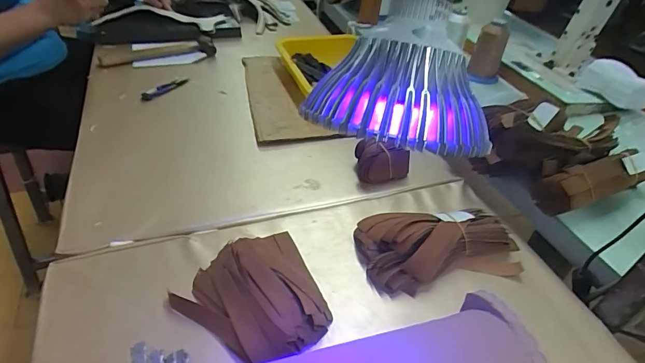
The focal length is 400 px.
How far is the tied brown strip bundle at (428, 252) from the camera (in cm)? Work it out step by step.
Opposite edges: (359, 262), (508, 231)
Physical span ≈ 16.7 cm
Apparent span = √((508 - 359)² + (262 - 231)²) = 152 px
Distance = focal length × physical span / apparent span = 400 × 16.7 / 152 = 43.9 cm
